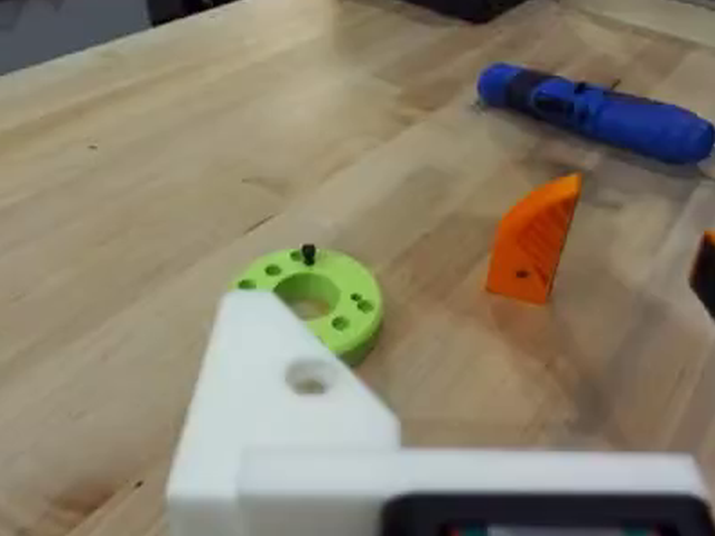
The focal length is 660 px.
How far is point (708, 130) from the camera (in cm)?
53.5
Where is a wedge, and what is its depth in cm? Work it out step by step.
Location: (533, 240)
Endpoints: (499, 223), (563, 242)
Size in pixels = √((563 - 499)² + (242 - 223)²) = 67 px
Actual size ≈ 3.9 cm
Distance = focal length × actual size / size in pixels = 660 × 3.9 / 67 = 38.4 cm
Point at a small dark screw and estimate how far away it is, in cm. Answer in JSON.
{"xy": [306, 255], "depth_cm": 39.1}
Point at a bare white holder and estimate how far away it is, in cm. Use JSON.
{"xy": [282, 412], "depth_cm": 10.2}
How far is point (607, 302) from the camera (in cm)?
42.2
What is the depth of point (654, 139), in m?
0.545
